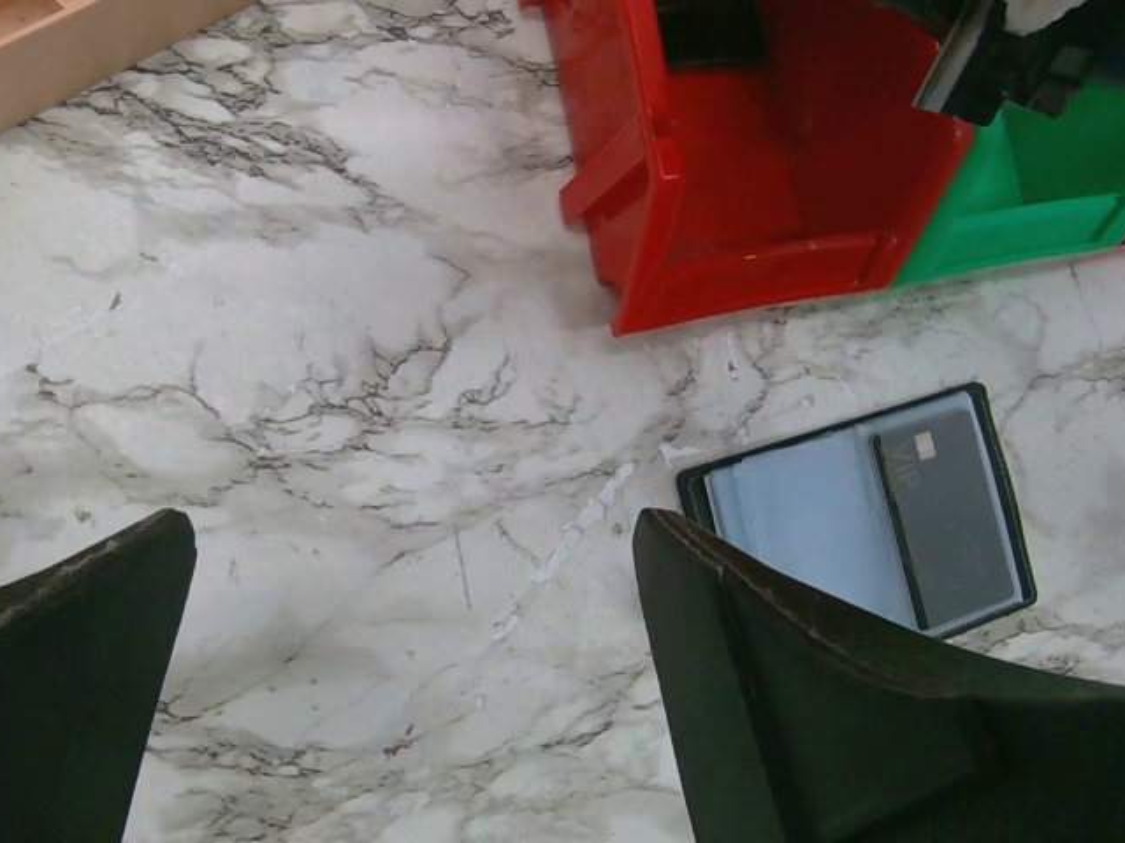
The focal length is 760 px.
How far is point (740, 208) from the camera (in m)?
0.32
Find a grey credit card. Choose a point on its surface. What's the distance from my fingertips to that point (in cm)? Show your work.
Where the fingertips would meet: at (416, 527), depth: about 14.9 cm
Grey credit card: at (930, 461), depth: about 32.5 cm
Ahead = object depth - fingertip depth = 32.5 - 14.9 = 17.6 cm
Right of the fingertips: about 21.3 cm
Down from the fingertips: about -0.6 cm
Total distance = sqrt(ahead^2 + right^2 + down^2) = sqrt(17.6^2 + 21.3^2 + (-0.6)^2) = 27.6 cm
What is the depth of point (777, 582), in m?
0.10
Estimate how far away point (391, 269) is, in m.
0.29
